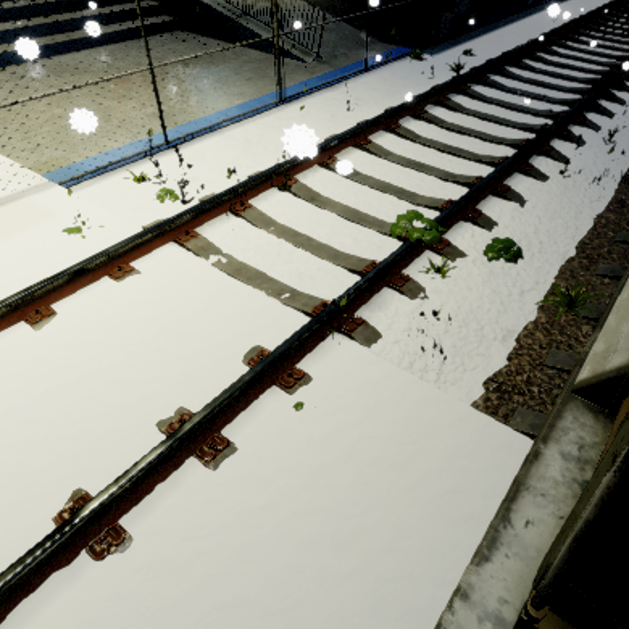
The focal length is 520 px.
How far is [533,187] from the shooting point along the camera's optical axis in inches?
246

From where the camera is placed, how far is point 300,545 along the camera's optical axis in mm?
3012

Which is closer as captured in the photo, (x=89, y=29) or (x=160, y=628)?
(x=160, y=628)

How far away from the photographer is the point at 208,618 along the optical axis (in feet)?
9.09

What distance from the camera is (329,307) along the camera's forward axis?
4254 millimetres

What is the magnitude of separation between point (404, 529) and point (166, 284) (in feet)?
9.80

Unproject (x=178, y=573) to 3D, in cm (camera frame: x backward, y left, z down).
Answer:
(-295, 72, 140)

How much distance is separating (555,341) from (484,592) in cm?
335

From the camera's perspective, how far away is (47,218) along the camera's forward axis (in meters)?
5.71

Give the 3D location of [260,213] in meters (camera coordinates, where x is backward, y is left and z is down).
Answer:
(-5.75, 0.57, -1.12)

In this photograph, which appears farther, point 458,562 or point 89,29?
point 89,29

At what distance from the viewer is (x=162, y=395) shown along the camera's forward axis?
388cm

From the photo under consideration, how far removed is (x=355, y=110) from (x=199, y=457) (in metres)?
6.80

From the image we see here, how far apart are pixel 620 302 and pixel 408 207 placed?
3.88 meters

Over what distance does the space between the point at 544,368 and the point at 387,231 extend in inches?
87.7

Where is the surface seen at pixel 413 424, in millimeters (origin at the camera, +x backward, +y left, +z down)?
(-3605, -710, 771)

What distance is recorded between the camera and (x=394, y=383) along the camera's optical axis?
3.88 metres

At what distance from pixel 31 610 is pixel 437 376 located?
9.47ft

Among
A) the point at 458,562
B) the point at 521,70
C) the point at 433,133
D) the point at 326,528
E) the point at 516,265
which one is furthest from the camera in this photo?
the point at 521,70

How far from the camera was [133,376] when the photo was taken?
402cm

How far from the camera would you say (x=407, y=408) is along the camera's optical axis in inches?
146

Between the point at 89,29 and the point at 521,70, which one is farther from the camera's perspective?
the point at 521,70

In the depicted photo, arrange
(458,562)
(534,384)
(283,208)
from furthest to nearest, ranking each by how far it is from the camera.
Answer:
(283,208) > (534,384) > (458,562)
